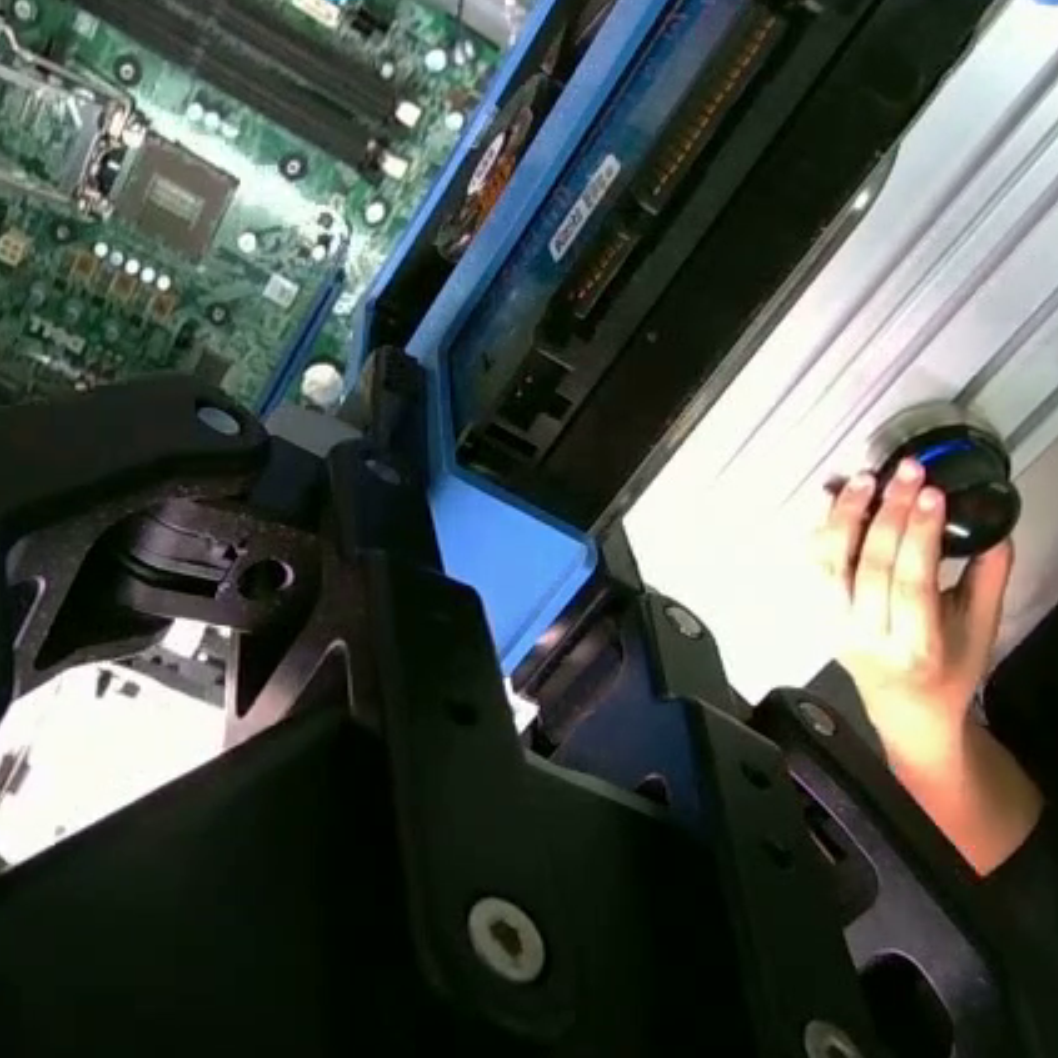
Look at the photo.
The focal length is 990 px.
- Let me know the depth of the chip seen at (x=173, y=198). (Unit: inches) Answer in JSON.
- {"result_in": 16.6}
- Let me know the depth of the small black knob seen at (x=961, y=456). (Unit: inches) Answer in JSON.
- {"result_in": 18.3}
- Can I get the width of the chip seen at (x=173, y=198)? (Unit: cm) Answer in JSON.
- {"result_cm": 4.2}
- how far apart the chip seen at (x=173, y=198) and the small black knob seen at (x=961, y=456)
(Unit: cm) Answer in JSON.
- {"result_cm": 37.9}
